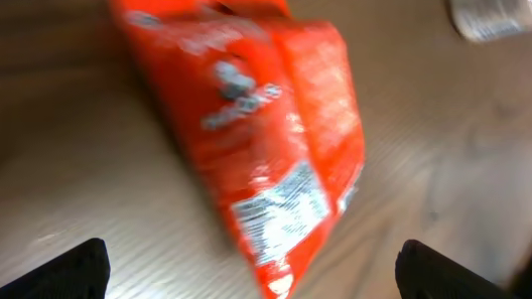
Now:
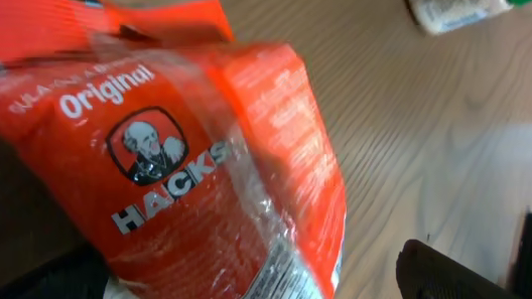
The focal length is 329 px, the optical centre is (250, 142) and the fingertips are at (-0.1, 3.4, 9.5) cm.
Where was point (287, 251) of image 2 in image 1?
[309, 169]
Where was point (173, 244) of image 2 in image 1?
[235, 143]
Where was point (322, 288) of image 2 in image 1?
[330, 205]
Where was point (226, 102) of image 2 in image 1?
[282, 58]
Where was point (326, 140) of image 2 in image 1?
[355, 105]
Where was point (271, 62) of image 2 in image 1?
[316, 36]
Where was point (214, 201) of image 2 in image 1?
[265, 121]
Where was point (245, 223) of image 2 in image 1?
[283, 140]
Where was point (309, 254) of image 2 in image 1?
[325, 178]
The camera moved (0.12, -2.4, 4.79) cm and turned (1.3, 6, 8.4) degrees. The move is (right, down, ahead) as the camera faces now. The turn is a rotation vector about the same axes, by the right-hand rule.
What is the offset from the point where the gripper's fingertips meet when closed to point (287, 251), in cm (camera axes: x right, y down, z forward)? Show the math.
Match in image 1: (309, 169)
Lens distortion: small
With the camera's turn undone = (309, 169) rotated by (-1.3, -6, -8.4) degrees = (278, 170)
Parallax in y = 170 - 251 = -81 px
Pixels from centre = 170 - 142 = 28 px
Depth = (focal length · move down - pixels from centre · move ahead) / parallax = (329 · (-2.4) - 28 · 4.79) / (-81) = (-789.6 - 134.12) / (-81) = -923.72 / (-81) = 11.4 cm
Right of the camera = (x - centre x) · depth / focal length = (287 - 250) · 11.4 / 329 = 1.3 cm
Down from the camera = (y - centre y) · depth / focal length = (251 - 142) · 11.4 / 329 = 3.8 cm
Offset = (right, down, depth) - fingertips = (1.3, 3.8, 11.4) - (-0.1, 3.4, 9.5) = (1.4, 0.4, 1.9) cm
If I closed now, would that point be between the fingertips? no
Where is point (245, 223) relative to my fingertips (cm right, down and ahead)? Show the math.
Match in image 1: (283, 140)
Lens distortion: small
With the camera's turn undone = (283, 140) rotated by (-1.3, -6, -8.4) degrees = (248, 145)
Parallax in y = 145 - 223 = -78 px
Pixels from centre = 145 - 142 = 3 px
Depth = (focal length · move down - pixels from centre · move ahead) / parallax = (329 · (-2.4) - 3 · 4.79) / (-78) = (-789.6 - 14.37) / (-78) = -803.97 / (-78) = 10.3 cm
Right of the camera = (x - centre x) · depth / focal length = (245 - 250) · 10.3 / 329 = -0.2 cm
Down from the camera = (y - centre y) · depth / focal length = (223 - 142) · 10.3 / 329 = 2.5 cm
Offset = (right, down, depth) - fingertips = (-0.2, 2.5, 10.3) - (-0.1, 3.4, 9.5) = (-0.1, -0.9, 0.8) cm
If I closed now, would that point be between the fingertips? maybe
